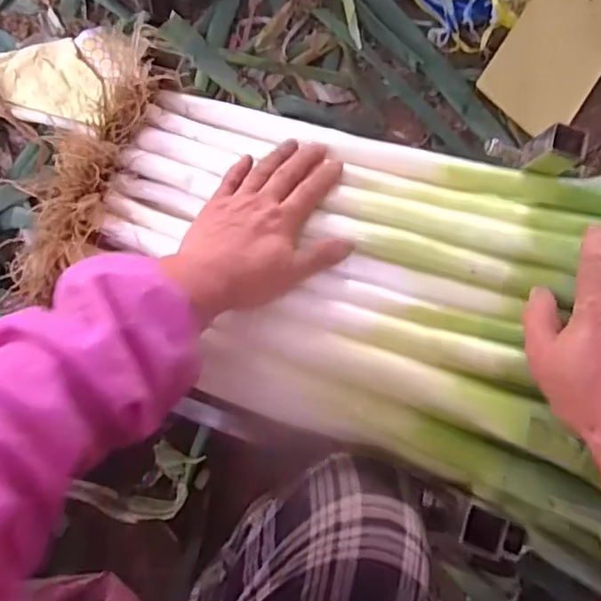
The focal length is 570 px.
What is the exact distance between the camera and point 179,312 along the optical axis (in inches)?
14.29

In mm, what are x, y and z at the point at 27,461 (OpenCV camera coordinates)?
(-133, 73, 289)

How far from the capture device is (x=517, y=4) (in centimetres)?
86.1

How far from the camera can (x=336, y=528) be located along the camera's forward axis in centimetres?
41.7

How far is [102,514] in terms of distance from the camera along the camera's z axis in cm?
78.4

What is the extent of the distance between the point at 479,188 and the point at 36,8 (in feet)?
2.436

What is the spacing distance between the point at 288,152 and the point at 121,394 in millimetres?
251

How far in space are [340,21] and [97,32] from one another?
37.9 cm

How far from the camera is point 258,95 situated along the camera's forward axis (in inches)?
31.51

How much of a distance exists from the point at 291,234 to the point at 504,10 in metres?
0.643

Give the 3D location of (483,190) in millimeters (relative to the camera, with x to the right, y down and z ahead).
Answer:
(143, -93, 467)

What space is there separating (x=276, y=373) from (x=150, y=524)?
1.322 feet

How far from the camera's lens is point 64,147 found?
18.39 inches

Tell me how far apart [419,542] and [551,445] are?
10.6 centimetres

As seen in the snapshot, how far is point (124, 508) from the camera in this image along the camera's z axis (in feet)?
2.545

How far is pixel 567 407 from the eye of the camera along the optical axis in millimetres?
389

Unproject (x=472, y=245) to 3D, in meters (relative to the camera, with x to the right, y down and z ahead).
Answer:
(0.126, -0.047, 0.446)

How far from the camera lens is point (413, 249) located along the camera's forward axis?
0.458 meters
